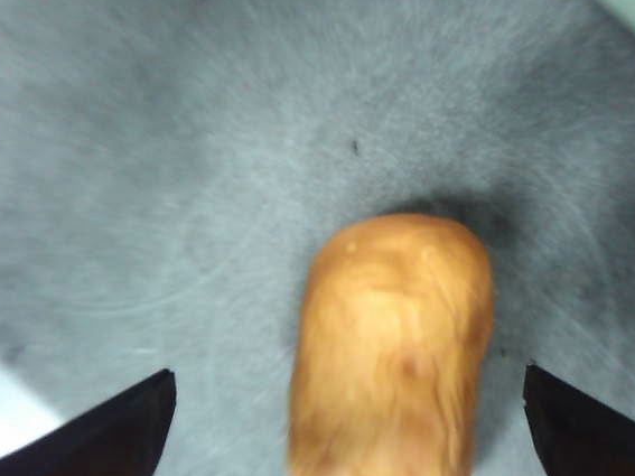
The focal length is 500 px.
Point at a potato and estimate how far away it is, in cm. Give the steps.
Location: (397, 310)
Opposite edges: (294, 362), (475, 387)
Size in pixels = sqrt((475 - 294)**2 + (387 - 362)**2) = 183 px
Real size ~ 4.3 cm
Depth = focal length * real size / size in pixels = 500 * 4.3 / 183 = 11.7 cm
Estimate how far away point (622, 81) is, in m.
0.139
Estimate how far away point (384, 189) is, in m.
0.153
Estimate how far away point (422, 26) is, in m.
0.145
